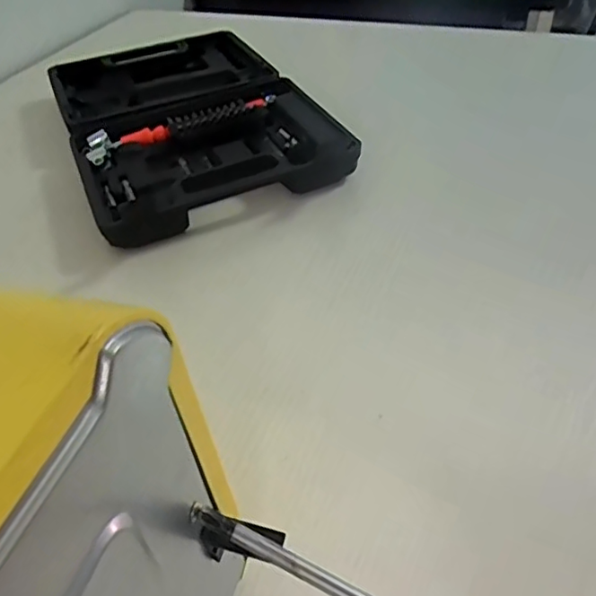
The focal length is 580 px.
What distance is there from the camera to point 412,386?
55.4 cm

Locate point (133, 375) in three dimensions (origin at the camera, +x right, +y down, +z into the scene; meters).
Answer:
(-0.037, 0.018, 0.131)

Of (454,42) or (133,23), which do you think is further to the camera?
(133,23)

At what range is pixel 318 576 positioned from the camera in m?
0.165

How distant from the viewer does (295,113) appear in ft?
1.676

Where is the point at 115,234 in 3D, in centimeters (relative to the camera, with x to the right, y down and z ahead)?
(-13.2, -4.6, 41.7)

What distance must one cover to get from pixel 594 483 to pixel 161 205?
0.631 metres

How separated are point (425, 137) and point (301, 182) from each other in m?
0.514

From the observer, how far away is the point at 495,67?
77.9 cm

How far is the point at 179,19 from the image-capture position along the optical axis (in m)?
0.903

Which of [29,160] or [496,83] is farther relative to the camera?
[496,83]

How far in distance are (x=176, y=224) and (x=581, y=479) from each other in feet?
1.971

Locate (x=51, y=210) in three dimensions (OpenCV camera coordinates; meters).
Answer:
(-0.208, -0.074, 0.486)

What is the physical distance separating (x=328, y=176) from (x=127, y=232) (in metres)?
0.165

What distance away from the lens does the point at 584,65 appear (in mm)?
699

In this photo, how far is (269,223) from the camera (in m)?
0.473

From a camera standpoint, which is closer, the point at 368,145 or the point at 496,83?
the point at 496,83

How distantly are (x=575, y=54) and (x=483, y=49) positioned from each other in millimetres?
111

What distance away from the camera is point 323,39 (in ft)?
2.576

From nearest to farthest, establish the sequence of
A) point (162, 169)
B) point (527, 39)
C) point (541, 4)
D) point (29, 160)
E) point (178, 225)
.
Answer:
point (178, 225) → point (162, 169) → point (29, 160) → point (527, 39) → point (541, 4)

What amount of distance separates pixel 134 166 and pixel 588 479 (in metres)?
0.647

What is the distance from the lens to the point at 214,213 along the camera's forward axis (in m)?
0.473

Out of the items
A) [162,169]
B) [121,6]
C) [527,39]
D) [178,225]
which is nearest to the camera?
[178,225]
